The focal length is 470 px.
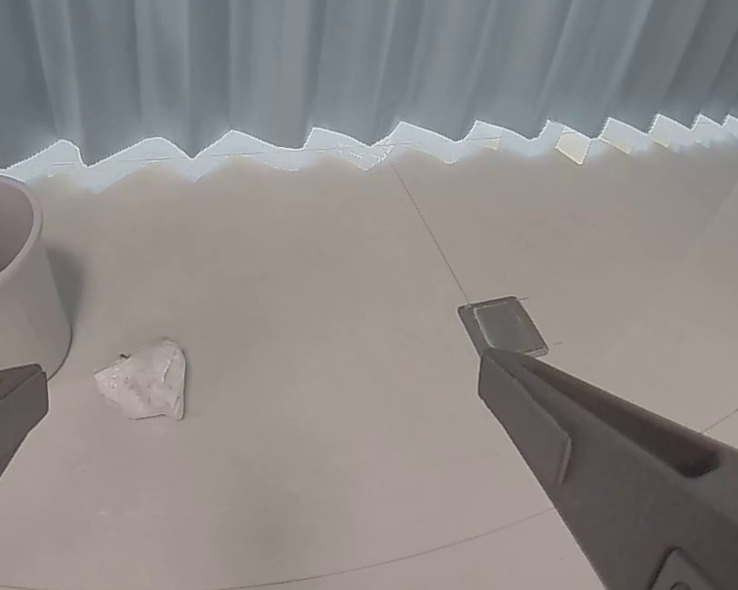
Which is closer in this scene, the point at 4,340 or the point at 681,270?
the point at 4,340

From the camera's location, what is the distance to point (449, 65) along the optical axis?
91.1 cm

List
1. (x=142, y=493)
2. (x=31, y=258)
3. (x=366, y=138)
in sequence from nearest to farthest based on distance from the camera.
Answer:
1. (x=31, y=258)
2. (x=142, y=493)
3. (x=366, y=138)

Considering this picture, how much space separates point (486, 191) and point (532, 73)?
0.291 meters

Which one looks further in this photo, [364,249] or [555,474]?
[364,249]

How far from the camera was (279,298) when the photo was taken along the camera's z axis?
0.740 m

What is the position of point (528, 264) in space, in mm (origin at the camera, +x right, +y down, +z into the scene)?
(289, -45, 864)

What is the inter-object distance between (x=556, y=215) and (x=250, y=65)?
69.4 cm

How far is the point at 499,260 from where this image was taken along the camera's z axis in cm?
85.9

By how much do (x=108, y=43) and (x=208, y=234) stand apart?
402 mm

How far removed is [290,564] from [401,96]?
2.801 ft

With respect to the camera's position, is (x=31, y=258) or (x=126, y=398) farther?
(x=126, y=398)

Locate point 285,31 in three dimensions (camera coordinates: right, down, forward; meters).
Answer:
(-0.138, -0.461, 0.733)

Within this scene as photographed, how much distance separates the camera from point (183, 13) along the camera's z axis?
2.091 feet

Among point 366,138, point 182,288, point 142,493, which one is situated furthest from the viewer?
point 366,138

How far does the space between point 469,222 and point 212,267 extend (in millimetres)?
487

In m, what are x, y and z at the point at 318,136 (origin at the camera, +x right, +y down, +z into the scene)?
(-0.106, -0.340, 0.983)

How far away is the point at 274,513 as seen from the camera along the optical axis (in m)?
0.549

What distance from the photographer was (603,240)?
0.930m

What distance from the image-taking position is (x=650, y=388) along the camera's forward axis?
724 millimetres

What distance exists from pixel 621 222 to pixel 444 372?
0.564 metres

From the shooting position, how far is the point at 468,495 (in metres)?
0.600

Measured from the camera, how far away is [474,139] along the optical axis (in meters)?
1.107
